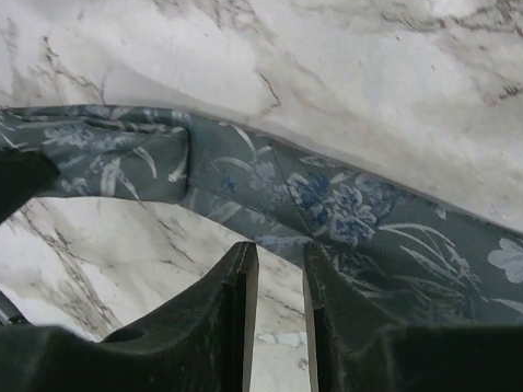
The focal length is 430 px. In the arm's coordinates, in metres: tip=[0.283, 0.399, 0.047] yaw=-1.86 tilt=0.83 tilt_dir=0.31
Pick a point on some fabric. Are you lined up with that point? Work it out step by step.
Fabric: pixel (430, 263)
Spot straight below the gripper: (310, 237)
Offset right in the picture ≈ 0.045 m
Offset up in the picture ≈ -0.004 m
Picture right, in the arm's axes = (cos(yaw), sin(yaw)) = (cos(-1.86), sin(-1.86)) = (-0.285, -0.958)
Picture up, in the arm's axes = (-sin(yaw), cos(yaw)) = (0.958, -0.285)
Move = offset right × picture right + offset up × picture up = 0.045 × (-0.285, -0.958) + (-0.004) × (0.958, -0.285) = (-0.017, -0.042) m
Target = tip + move = (0.283, 0.399) + (-0.017, -0.042) = (0.266, 0.357) m
Length of the move = √((-0.017)² + (-0.042)²) = 0.045 m
Lined up (within 0.02 m)? 0.045 ≥ 0.02, so no
